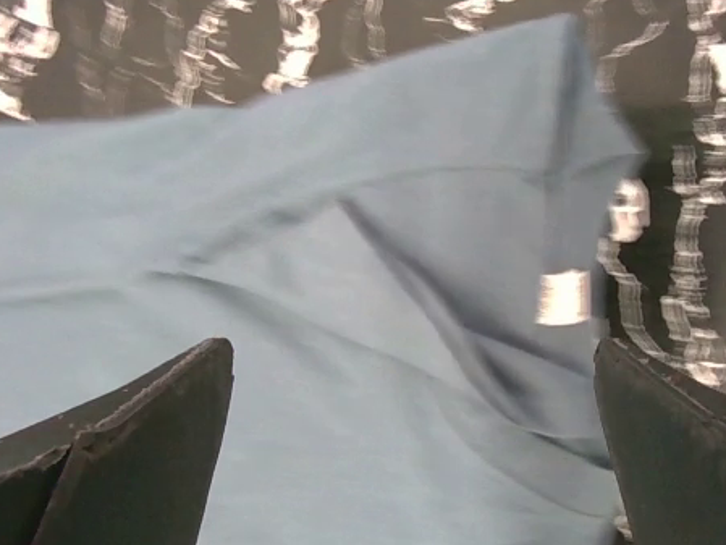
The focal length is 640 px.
Vertical direction in the photo, the cloth @ column 299, row 409 to the small white label: up.
The cloth @ column 299, row 409, when compared with the small white label in the photo, sits on the left.
